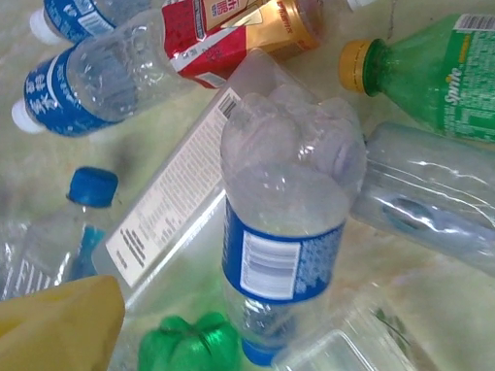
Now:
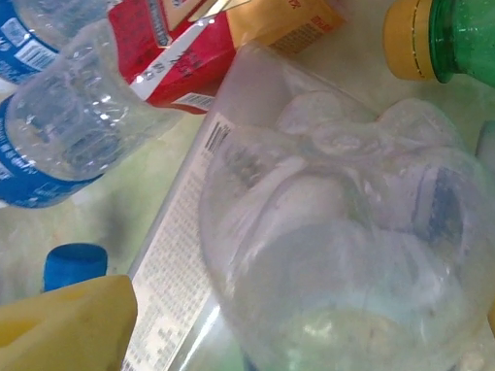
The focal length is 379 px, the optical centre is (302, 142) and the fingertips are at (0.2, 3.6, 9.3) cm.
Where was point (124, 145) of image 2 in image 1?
[151, 100]
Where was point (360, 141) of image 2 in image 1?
[307, 110]
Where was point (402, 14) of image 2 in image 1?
[352, 50]
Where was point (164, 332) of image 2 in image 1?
[169, 220]
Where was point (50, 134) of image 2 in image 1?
[101, 82]
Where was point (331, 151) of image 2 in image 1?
[292, 112]
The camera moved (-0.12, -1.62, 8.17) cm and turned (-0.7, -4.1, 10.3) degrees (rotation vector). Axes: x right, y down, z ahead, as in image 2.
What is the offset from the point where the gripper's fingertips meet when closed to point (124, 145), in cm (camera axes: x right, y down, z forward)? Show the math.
In image 1: (151, 100)
Lens distortion: small
Corrected for the turn = (151, 100) rotated by (0.7, 4.1, -10.3) degrees = (176, 121)
Shift in x = 176 - 124 = 52 px
Pixels from centre = 176 - 302 = -126 px
Depth = (focal length · move right - pixels from centre · move ahead) / shift = (379 · (-0.12) - (-126) · 8.17) / 52 = (-45.48 - (-1029.42)) / 52 = 983.94 / 52 = 18.9 cm
Right of the camera = (x - centre x) · depth / focal length = (124 - 302) · 18.9 / 379 = -8.9 cm
Down from the camera = (y - centre y) · depth / focal length = (145 - 142) · 18.9 / 379 = 0.1 cm
Offset = (right, down, depth) - fingertips = (-8.9, 0.1, 18.9) - (0.2, 3.6, 9.3) = (-9.1, -3.5, 9.6) cm
Between the fingers? no
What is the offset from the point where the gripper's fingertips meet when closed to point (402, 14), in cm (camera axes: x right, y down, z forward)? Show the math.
In image 1: (352, 50)
Lens distortion: small
Corrected for the turn = (352, 50) rotated by (0.7, 4.1, -10.3) degrees = (362, 34)
Shift in x = 362 - 402 = -40 px
Pixels from centre = 362 - 302 = 60 px
Depth = (focal length · move right - pixels from centre · move ahead) / shift = (379 · (-0.12) - 60 · 8.17) / (-40) = (-45.48 - 490.2) / (-40) = -535.68 / (-40) = 13.4 cm
Right of the camera = (x - centre x) · depth / focal length = (402 - 302) · 13.4 / 379 = 3.5 cm
Down from the camera = (y - centre y) · depth / focal length = (14 - 142) · 13.4 / 379 = -4.5 cm
Offset = (right, down, depth) - fingertips = (3.5, -4.5, 13.4) - (0.2, 3.6, 9.3) = (3.3, -8.1, 4.1) cm
Between the fingers? no
